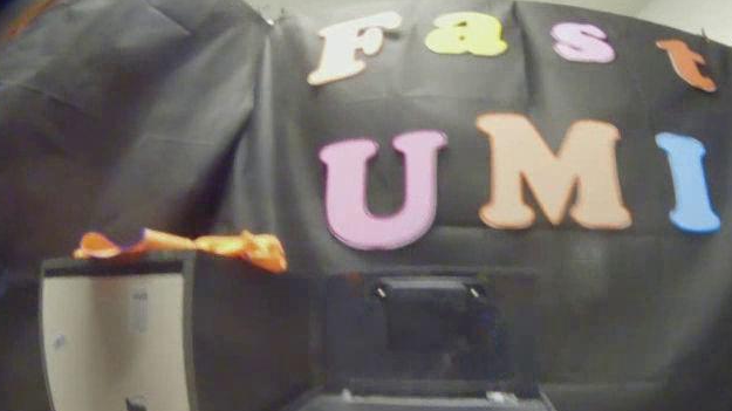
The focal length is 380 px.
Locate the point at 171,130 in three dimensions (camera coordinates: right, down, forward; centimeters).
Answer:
(-48.3, -24.1, 84.5)

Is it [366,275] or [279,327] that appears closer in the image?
[279,327]

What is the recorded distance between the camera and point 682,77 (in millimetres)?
750

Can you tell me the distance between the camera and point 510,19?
950 mm

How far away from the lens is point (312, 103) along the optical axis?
3.370ft

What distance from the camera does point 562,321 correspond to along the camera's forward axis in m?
0.65

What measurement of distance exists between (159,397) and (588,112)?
0.98 metres

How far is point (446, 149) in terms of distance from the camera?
0.83 metres

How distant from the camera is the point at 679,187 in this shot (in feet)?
2.15

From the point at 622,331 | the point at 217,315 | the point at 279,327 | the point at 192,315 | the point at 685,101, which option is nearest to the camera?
the point at 192,315

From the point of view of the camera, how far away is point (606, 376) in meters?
0.57

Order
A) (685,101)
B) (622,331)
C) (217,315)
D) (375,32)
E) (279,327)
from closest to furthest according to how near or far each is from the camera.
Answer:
1. (217,315)
2. (279,327)
3. (622,331)
4. (685,101)
5. (375,32)

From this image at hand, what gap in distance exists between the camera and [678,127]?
70.4cm

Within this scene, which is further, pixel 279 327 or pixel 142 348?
pixel 279 327

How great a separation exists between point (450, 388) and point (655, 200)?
24.74 inches

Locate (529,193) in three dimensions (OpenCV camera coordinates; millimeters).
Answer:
(326, -38, 733)

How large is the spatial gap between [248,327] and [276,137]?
0.70 m

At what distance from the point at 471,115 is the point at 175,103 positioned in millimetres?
721

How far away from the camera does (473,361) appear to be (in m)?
0.52

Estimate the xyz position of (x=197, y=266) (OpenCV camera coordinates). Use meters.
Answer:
(-0.174, 0.058, 0.363)

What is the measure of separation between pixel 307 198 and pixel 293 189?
0.05 meters

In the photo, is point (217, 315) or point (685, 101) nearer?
point (217, 315)
